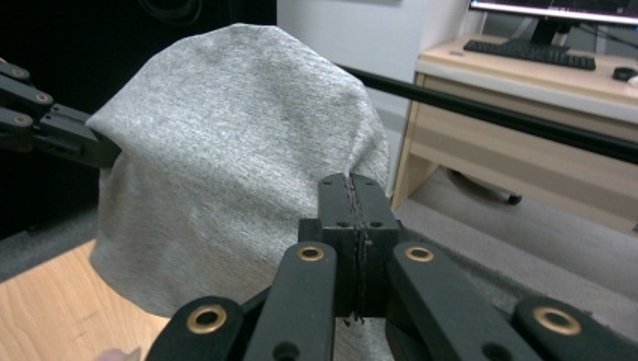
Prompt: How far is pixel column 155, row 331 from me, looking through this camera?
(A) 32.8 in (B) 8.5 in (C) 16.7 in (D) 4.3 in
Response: (C) 16.7 in

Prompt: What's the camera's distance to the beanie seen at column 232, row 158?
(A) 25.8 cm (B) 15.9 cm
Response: (B) 15.9 cm

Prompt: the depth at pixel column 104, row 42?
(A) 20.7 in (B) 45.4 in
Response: (B) 45.4 in

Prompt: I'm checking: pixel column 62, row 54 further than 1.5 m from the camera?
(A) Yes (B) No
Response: (B) No

